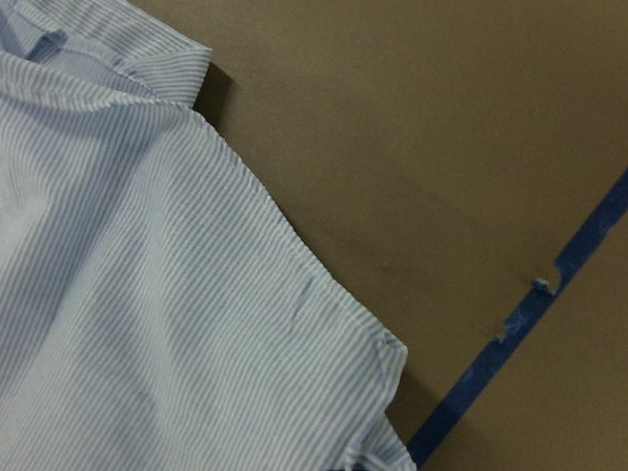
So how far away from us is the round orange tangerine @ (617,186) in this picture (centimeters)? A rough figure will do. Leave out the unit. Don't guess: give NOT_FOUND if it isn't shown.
NOT_FOUND

